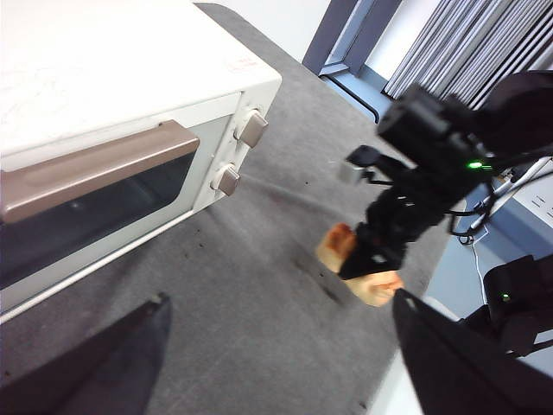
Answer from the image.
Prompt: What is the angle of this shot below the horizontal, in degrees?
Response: 39

